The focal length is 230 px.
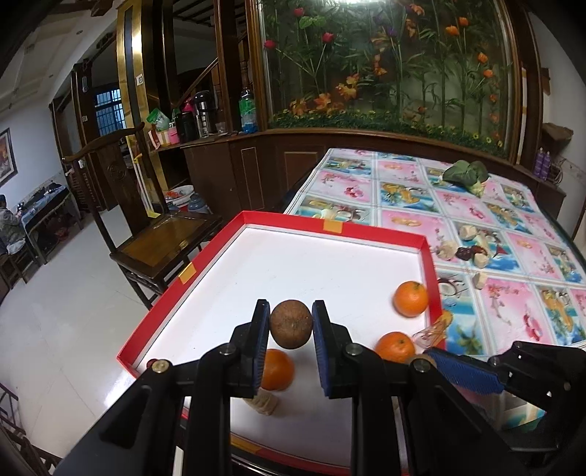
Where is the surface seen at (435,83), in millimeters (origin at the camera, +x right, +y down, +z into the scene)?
(905, -1032, 910)

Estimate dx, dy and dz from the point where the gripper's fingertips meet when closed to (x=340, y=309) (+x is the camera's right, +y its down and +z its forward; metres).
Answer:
(0.049, 0.026, 0.082)

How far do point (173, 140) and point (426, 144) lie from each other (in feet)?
5.897

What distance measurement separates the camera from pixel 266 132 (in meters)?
1.344

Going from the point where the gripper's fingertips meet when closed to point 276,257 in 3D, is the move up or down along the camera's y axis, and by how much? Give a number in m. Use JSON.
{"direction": "up", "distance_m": 0.023}

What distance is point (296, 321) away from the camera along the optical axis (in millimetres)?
108

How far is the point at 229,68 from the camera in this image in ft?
3.884

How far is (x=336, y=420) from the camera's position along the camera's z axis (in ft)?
0.420

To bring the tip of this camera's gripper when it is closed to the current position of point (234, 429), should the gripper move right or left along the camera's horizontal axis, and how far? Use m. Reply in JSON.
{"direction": "left", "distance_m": 0.042}

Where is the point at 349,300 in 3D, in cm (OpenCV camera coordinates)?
(6.0, 5.3, 22.0)

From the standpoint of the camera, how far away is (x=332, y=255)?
0.918 feet

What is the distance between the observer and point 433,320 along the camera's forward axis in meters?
0.171

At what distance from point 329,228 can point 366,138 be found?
3.864 feet

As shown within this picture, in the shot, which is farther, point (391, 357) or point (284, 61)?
point (284, 61)

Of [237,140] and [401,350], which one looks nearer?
[401,350]

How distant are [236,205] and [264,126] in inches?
23.94

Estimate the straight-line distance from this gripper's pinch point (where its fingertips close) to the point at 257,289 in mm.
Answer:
117

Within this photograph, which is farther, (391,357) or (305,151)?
(305,151)

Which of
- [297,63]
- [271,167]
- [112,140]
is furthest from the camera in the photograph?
[271,167]

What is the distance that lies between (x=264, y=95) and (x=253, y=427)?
161.0cm

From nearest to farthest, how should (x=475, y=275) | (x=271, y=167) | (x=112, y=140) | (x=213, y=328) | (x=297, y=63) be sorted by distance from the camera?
(x=213, y=328), (x=475, y=275), (x=112, y=140), (x=297, y=63), (x=271, y=167)

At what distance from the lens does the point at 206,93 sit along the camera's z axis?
4.582ft

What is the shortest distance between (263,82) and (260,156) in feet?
1.769

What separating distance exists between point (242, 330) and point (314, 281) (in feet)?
0.521

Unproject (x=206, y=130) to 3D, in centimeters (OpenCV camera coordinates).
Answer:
(-66.2, -92.2, 151.9)

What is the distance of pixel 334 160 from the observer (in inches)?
24.34

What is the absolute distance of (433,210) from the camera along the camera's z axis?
38.2 centimetres
